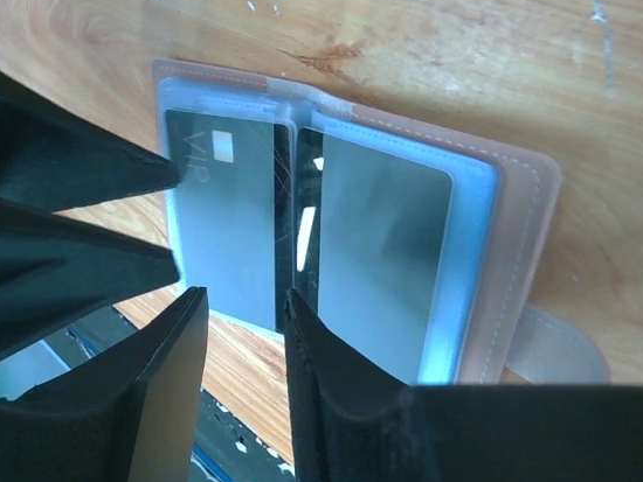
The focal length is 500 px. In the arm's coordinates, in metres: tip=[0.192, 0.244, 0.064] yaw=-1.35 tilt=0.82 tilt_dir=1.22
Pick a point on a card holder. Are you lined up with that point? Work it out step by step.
Card holder: at (553, 356)
Going straight down, the gripper lands at: (316, 253)
Error right in the image: about 0.075 m
Error up in the image: about -0.013 m
Image right, in the arm's axes = (cos(yaw), sin(yaw)) = (cos(-1.35), sin(-1.35)) = (0.219, -0.976)
Image up, in the arm's axes = (-sin(yaw), cos(yaw)) = (0.976, 0.219)
Move = error right * image right + error up * image up = 0.075 * (0.219, -0.976) + (-0.013) * (0.976, 0.219) = (0.004, -0.076) m
New position = tip + move = (0.192, 0.244) + (0.004, -0.076) = (0.196, 0.168) m
Length of the move = sqrt(0.004^2 + (-0.076)^2) = 0.076 m
Lined up (within 0.02 m)? 0.076 >= 0.02, so no
